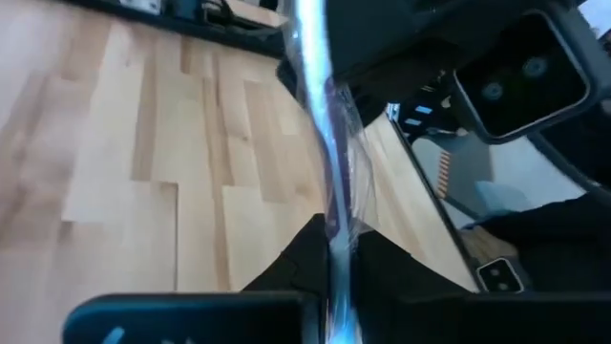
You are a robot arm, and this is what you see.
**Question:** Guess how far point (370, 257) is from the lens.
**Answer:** 2.9 inches

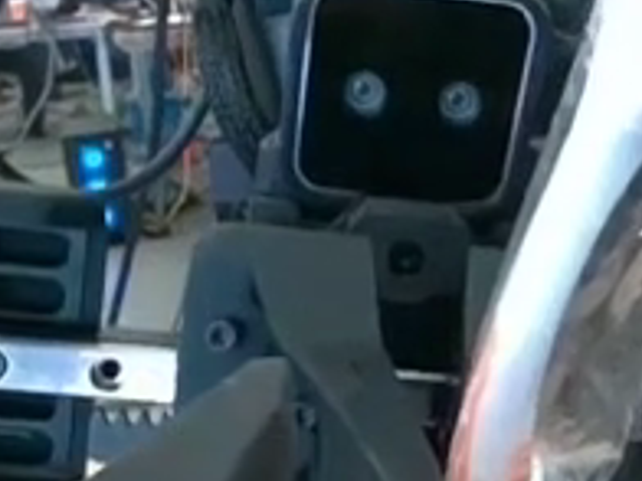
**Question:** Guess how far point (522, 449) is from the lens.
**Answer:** 4.5 inches

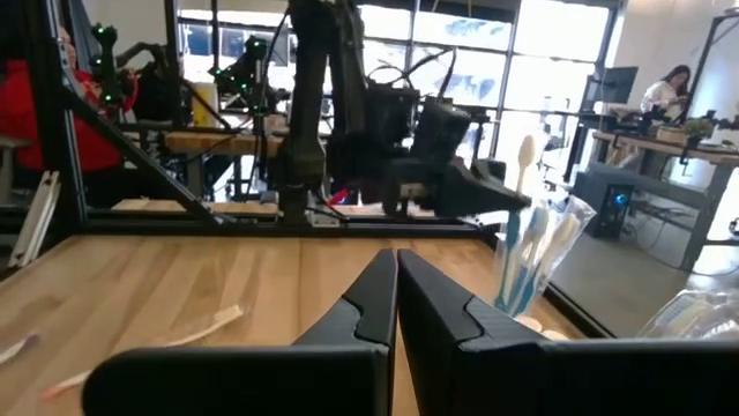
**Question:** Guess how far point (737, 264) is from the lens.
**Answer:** 107.4 inches

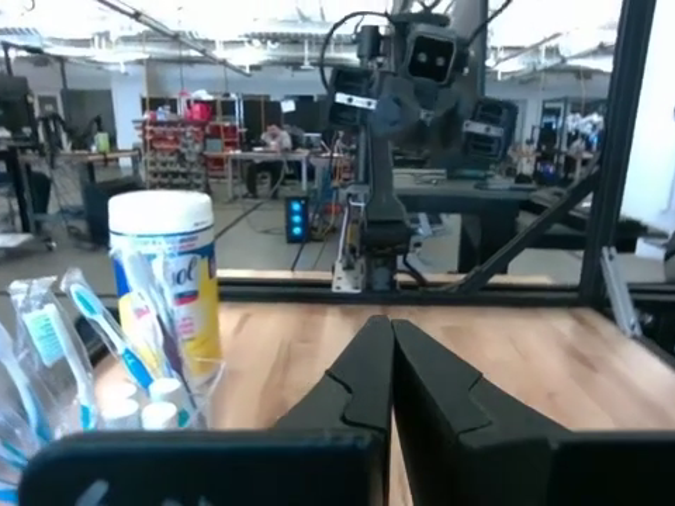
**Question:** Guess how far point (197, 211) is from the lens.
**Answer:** 19.0 inches

